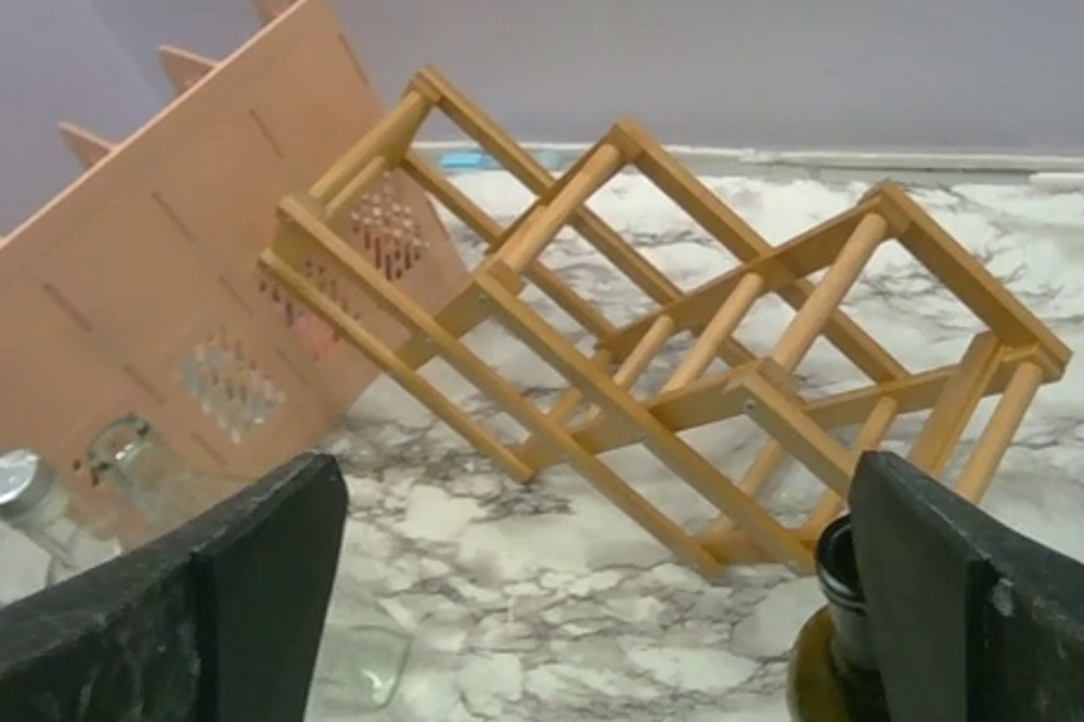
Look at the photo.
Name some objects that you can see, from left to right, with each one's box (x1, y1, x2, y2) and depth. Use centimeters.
1. clear glass bottle: [85, 417, 412, 713]; 64.3 cm
2. wooden rack: [260, 69, 1070, 575]; 41.3 cm

